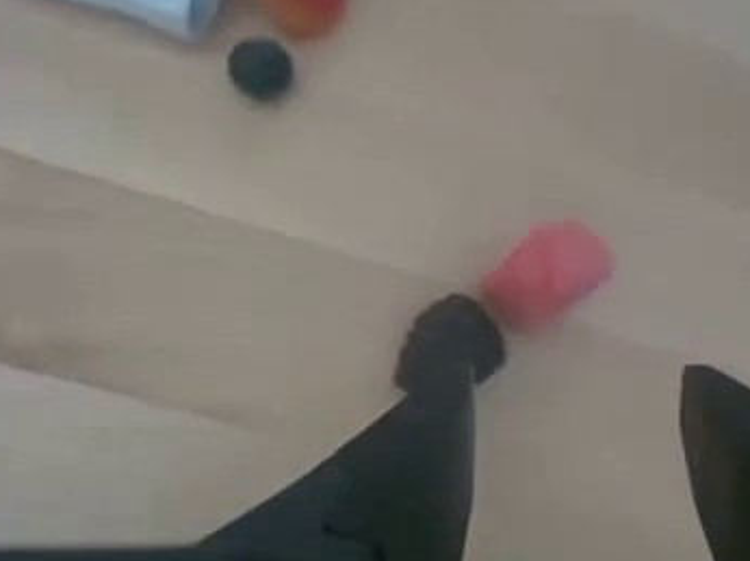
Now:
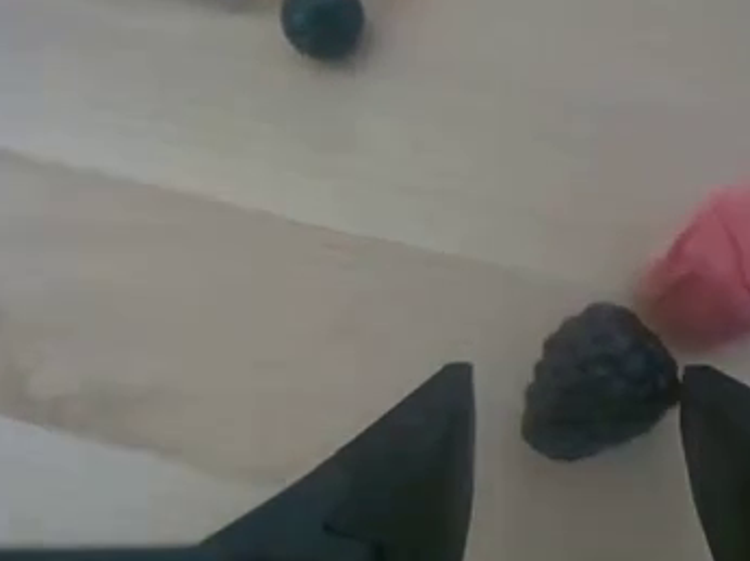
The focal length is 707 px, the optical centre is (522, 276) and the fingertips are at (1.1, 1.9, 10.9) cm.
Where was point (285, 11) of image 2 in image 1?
[232, 59]
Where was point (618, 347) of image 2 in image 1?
[468, 325]
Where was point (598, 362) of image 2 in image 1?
[453, 335]
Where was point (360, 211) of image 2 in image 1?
[281, 215]
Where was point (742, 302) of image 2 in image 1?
[551, 300]
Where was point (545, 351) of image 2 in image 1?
[415, 325]
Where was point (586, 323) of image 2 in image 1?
[445, 308]
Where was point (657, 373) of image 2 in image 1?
[494, 345]
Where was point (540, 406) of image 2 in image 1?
[408, 359]
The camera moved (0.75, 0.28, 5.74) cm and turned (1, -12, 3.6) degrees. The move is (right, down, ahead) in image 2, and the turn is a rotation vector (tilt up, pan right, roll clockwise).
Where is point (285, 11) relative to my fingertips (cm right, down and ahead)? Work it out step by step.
In image 1: (232, 59)
Lens distortion: small
Corrected for the turn = (232, 59) rotated by (-1, 12, -3.6) degrees = (383, 98)
Shift in x = 383 − 285 = 98 px
Pixels from centre = 383 − 522 = -139 px
Depth = (focal length × move right − pixels from centre × move ahead) ÷ shift = (707 × 0.75 − (-139) × 5.74) ÷ 98 = (530.25 − (-797.86)) ÷ 98 = 1328.11 ÷ 98 = 13.6 cm
Right of the camera = (x − centre x) × depth ÷ focal length = (285 − 522) × 13.6 ÷ 707 = -4.6 cm
Down from the camera = (y − centre y) × depth ÷ focal length = (11 − 276) × 13.6 ÷ 707 = -5.1 cm
Offset = (right, down, depth) − fingertips = (-4.6, -5.1, 13.6) − (1.1, 1.9, 10.9) = (-5.7, -7.0, 2.7) cm
Would closing now pinch that exact spot? no
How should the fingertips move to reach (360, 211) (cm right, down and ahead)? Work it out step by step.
In image 1: (281, 215)
Lens distortion: small
Corrected for the turn = (281, 215) rotated by (-1, 12, -3.6) degrees = (435, 240)
Shift in x = 435 − 360 = 75 px
Pixels from centre = 435 − 522 = -87 px
Depth = (focal length × move right − pixels from centre × move ahead) ÷ shift = (707 × 0.75 − (-87) × 5.74) ÷ 75 = (530.25 − (-499.38)) ÷ 75 = 1029.63 ÷ 75 = 13.7 cm
Right of the camera = (x − centre x) × depth ÷ focal length = (360 − 522) × 13.7 ÷ 707 = -3.1 cm
Down from the camera = (y − centre y) × depth ÷ focal length = (211 − 276) × 13.7 ÷ 707 = -1.3 cm
Offset = (right, down, depth) − fingertips = (-3.1, -1.3, 13.7) − (1.1, 1.9, 10.9) = (-4.2, -3.2, 2.8) cm
Would closing now pinch that exact spot? no
